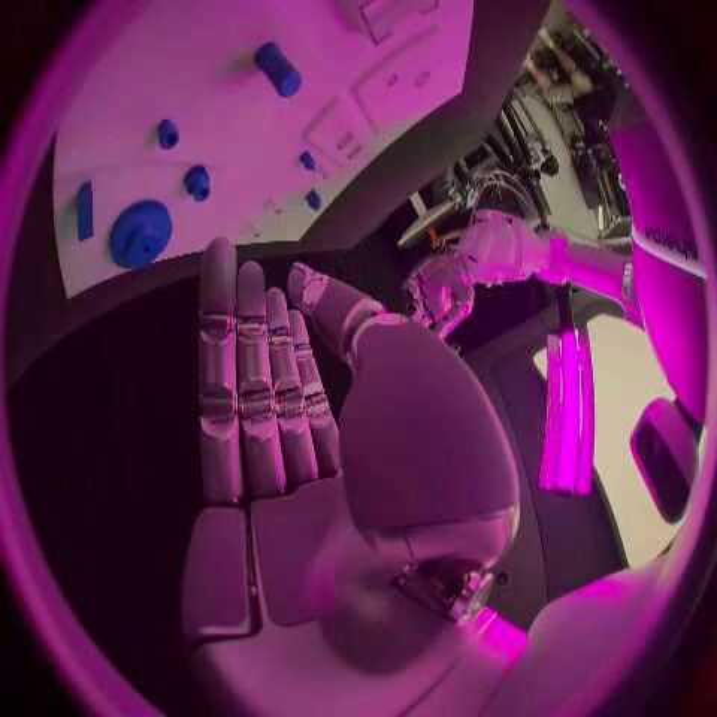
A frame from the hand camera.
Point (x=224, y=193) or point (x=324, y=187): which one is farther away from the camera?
Point (x=324, y=187).

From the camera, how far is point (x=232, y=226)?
21.0 cm.

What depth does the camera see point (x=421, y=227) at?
143.6 cm.

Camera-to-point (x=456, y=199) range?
124.5 cm.

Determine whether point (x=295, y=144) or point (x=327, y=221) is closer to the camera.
Point (x=295, y=144).

